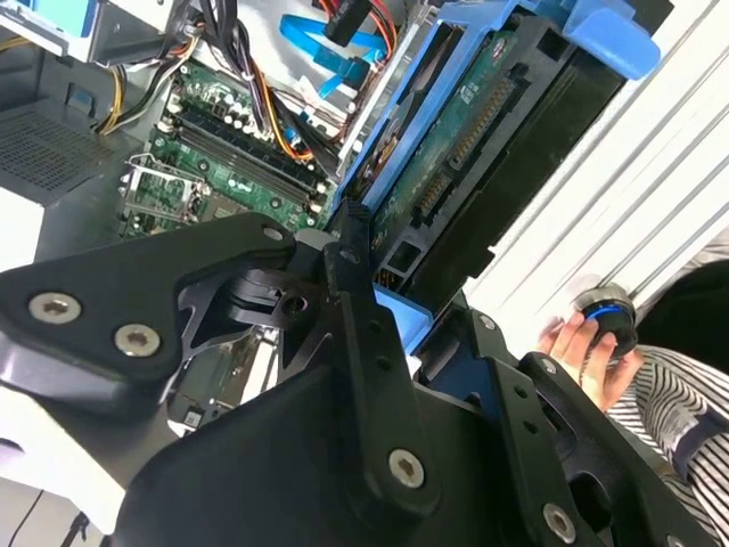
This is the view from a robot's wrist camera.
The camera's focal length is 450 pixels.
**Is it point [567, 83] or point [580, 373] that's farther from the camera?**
point [580, 373]

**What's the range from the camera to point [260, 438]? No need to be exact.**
7 cm

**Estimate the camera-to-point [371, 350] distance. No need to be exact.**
9 cm

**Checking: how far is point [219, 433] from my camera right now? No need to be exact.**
7 cm

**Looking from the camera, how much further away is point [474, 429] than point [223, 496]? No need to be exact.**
3 cm

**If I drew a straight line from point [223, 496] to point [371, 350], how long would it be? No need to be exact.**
4 cm

